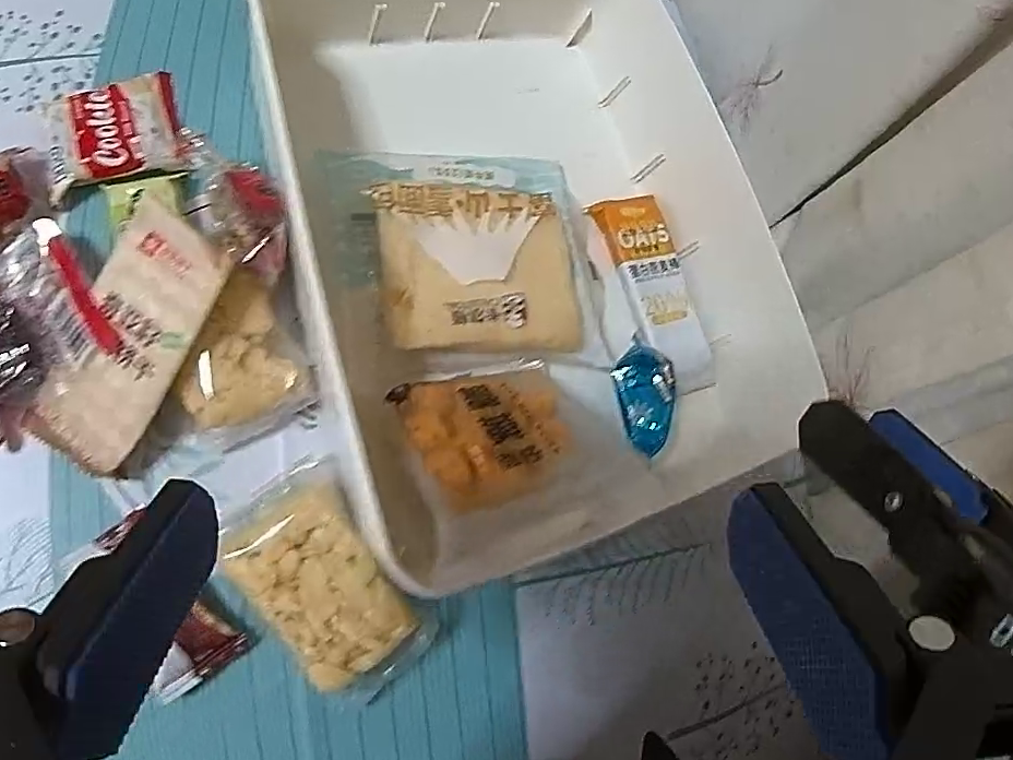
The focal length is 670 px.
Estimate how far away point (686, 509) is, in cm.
37.2
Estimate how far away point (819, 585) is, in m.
0.08
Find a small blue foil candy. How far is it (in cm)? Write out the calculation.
Location: (642, 376)
Edges: (634, 341), (661, 450)
Apparent size = √((661 - 634)² + (450 - 341)²) = 112 px
True size ≈ 6.0 cm
Distance from the camera = focal length · true size / apparent size = 670 · 6.0 / 112 = 35.9 cm
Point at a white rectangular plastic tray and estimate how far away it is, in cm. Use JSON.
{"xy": [388, 46], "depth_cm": 40.4}
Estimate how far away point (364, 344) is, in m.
0.34
